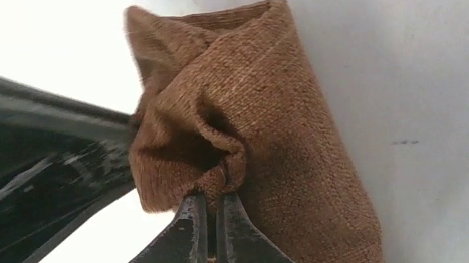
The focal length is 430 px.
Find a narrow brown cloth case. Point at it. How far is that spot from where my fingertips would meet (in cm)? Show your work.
Where the fingertips would meet: at (212, 194), depth ~ 14.9 cm
Narrow brown cloth case: at (233, 118), depth ~ 12.0 cm
Forward = object depth - fingertip depth = 12.0 - 14.9 = -2.9 cm
Right of the fingertips ~ 0.6 cm
Down from the fingertips ~ -2.4 cm
Total distance = sqrt(forward**2 + right**2 + down**2) = sqrt((-2.9)**2 + 0.6**2 + (-2.4)**2) = 3.8 cm
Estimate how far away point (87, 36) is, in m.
0.218
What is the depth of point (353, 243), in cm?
12.5
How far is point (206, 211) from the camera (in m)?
0.120
